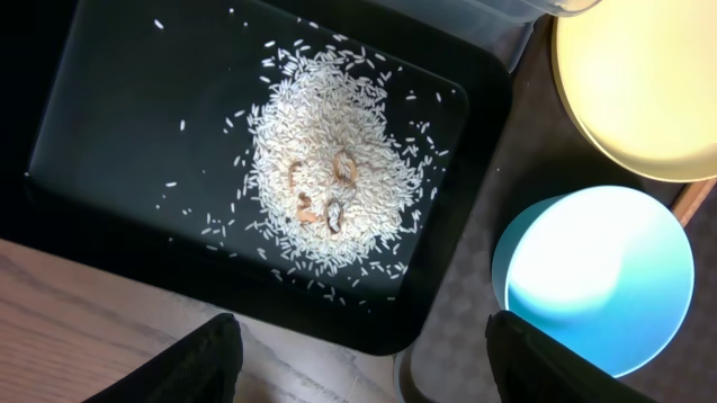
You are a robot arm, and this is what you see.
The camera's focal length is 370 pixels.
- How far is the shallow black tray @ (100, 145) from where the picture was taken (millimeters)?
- 229 millimeters
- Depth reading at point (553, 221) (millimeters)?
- 255 millimeters
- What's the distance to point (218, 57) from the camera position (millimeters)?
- 228 millimeters
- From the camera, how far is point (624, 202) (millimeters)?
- 229 millimeters
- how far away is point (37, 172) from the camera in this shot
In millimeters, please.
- 228 millimeters
